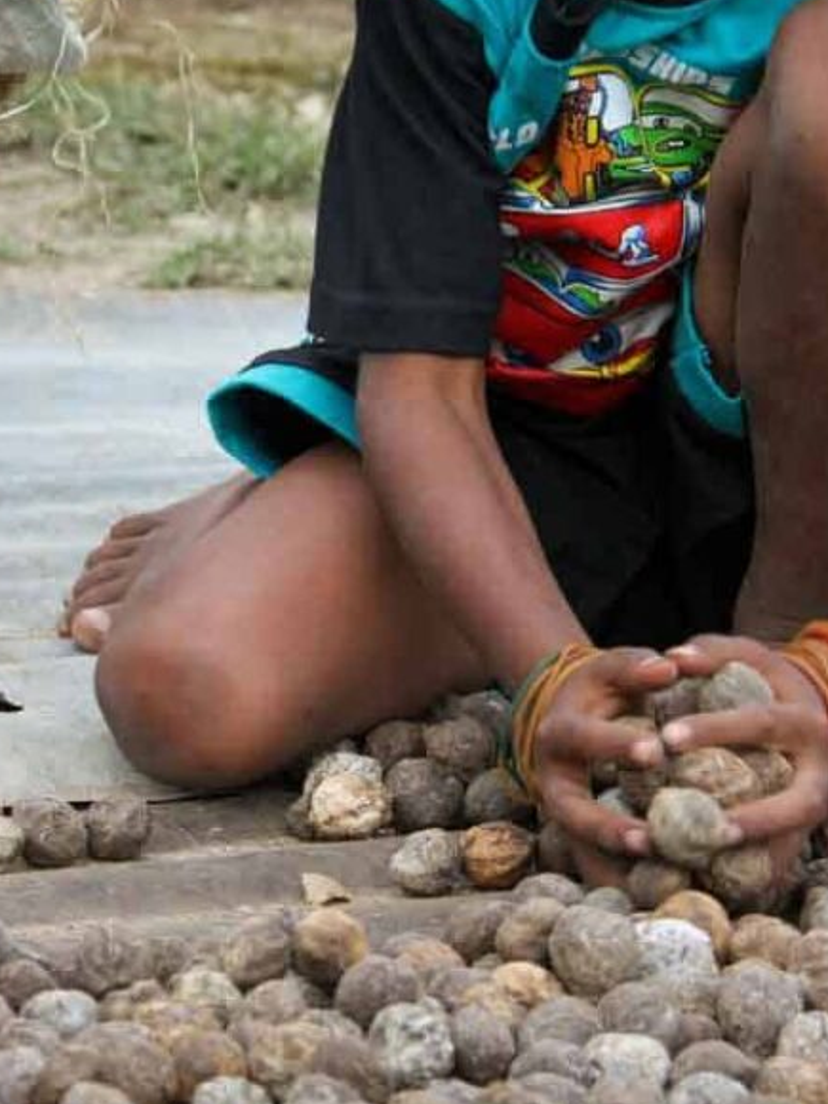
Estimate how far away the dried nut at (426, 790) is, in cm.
243.6
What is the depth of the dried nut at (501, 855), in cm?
227.9
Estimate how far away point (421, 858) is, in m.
2.29
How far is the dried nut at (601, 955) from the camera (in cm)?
202.7
